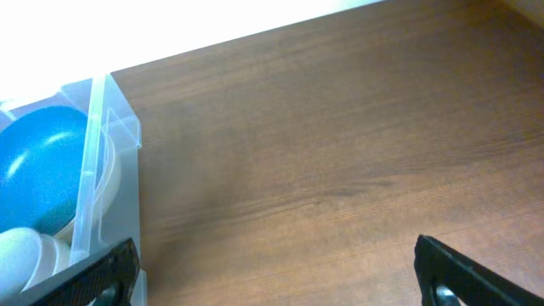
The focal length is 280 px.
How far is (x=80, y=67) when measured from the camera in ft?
1.93

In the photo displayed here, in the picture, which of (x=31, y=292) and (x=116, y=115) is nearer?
(x=31, y=292)

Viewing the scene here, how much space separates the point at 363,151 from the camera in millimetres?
392

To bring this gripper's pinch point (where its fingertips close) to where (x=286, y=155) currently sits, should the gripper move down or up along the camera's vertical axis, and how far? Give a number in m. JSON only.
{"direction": "up", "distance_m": 0.029}

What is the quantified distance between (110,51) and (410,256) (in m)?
0.65

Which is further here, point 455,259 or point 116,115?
point 116,115

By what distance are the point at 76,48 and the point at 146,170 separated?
0.34 metres

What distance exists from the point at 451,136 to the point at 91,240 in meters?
0.45

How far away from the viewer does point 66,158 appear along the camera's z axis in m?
0.41

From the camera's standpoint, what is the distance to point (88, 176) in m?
0.26

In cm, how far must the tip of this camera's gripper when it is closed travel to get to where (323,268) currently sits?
24.7

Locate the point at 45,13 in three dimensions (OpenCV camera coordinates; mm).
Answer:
(-407, -253, 497)

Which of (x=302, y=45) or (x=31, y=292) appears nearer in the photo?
(x=31, y=292)

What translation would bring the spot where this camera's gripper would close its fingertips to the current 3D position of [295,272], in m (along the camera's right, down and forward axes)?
(0.030, 0.103, 0.220)

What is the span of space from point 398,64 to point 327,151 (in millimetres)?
225

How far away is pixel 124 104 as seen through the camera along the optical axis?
43.5 cm

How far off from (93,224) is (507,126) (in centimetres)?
51.8

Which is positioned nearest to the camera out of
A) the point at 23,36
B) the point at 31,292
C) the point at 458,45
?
the point at 31,292

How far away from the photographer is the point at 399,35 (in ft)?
1.73

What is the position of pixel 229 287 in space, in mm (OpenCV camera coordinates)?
(-46, 156, 316)

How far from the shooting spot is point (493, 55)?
18.14 inches

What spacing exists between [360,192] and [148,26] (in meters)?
0.51

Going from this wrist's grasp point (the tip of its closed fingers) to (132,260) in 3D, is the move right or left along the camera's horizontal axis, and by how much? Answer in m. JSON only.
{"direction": "left", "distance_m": 0.047}

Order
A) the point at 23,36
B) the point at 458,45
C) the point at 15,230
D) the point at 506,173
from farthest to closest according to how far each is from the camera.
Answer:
1. the point at 23,36
2. the point at 458,45
3. the point at 506,173
4. the point at 15,230

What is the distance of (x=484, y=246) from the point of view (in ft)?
0.99

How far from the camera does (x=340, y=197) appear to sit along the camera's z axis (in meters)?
0.36

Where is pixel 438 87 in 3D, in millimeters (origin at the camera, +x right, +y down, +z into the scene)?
(271, -104, 440)
